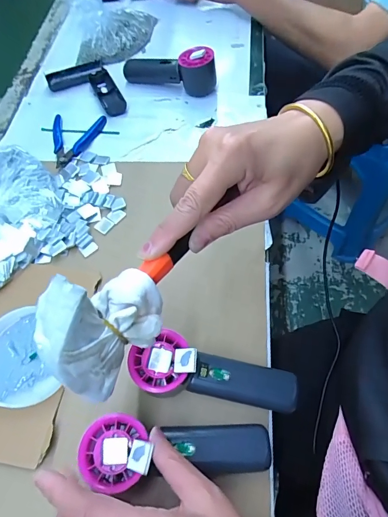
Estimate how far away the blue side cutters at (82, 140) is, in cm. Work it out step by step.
Opposite edges: (58, 115), (58, 168)
True size ≈ 8.1 cm
Size in pixels = 168 − 115 = 53 px
Focal length ≈ 350 px
Distance from the camera = focal length × true size / size in pixels = 350 × 8.1 / 53 = 53.5 cm
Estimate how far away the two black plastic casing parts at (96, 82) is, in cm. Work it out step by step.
Opposite edges: (45, 75), (126, 110)
True size ≈ 14.9 cm
Size in pixels = √((126 − 45)² + (110 − 75)²) = 88 px
Distance from the camera = focal length × true size / size in pixels = 350 × 14.9 / 88 = 59.3 cm
